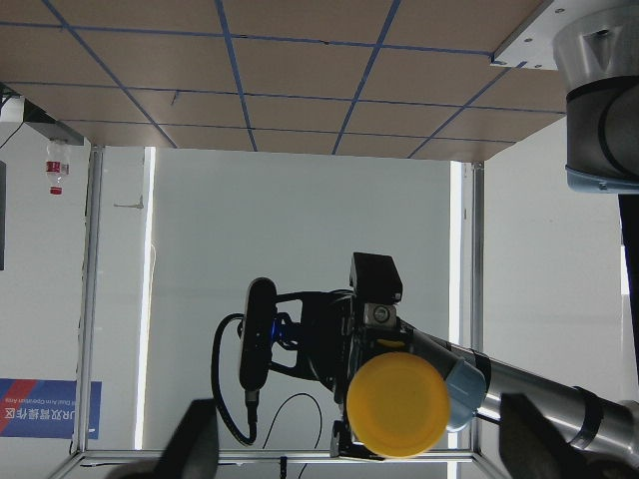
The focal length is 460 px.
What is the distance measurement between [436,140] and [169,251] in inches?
68.01

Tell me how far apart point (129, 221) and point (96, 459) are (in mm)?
1452

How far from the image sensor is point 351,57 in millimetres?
787

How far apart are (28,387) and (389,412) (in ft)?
9.14

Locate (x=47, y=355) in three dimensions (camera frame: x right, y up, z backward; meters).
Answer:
(-1.427, -0.605, -2.410)

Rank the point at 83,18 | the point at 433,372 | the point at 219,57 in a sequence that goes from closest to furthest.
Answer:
the point at 433,372, the point at 83,18, the point at 219,57

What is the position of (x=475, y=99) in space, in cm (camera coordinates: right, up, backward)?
(32.0, 29.1, -96.3)

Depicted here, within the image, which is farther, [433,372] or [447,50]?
[447,50]

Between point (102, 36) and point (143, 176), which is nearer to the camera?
point (102, 36)

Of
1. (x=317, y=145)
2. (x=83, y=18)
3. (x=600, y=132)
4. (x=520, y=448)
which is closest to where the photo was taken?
(x=520, y=448)

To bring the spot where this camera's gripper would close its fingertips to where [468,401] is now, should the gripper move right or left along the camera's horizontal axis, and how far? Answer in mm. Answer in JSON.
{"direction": "right", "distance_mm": 139}

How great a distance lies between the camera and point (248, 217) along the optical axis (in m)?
2.55

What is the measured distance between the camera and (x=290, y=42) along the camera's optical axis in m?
0.74

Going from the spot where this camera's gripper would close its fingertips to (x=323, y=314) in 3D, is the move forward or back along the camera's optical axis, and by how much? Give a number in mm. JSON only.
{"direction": "forward", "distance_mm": 195}

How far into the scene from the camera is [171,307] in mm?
2502

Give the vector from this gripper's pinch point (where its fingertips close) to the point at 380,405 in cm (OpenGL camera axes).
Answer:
(1.1, -0.7, -2.0)

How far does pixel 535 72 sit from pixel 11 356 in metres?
2.69

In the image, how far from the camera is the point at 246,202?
2.56 metres

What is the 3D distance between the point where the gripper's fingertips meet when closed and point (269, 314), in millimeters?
219

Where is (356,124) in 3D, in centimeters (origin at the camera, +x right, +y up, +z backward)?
(8.7, 28.3, -113.9)

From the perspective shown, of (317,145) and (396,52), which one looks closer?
(396,52)

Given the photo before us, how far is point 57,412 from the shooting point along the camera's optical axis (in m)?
2.40

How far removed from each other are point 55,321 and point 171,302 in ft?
1.94

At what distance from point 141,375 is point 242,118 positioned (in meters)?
1.86

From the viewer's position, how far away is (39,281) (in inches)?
95.40

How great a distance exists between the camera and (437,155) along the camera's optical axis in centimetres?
141.8

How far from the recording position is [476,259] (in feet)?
4.79
